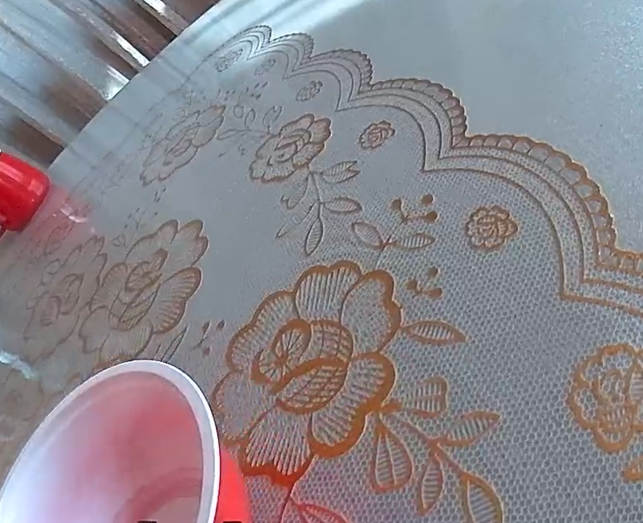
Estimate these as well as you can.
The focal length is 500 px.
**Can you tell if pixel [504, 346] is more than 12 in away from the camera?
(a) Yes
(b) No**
b

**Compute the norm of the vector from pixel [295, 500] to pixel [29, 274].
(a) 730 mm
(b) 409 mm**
b

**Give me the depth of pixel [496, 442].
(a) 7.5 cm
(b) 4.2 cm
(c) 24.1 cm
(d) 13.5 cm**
d

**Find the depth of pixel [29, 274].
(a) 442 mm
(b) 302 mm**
a

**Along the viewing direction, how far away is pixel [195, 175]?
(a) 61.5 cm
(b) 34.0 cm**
b

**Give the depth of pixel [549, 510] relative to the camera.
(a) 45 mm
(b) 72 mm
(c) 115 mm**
c

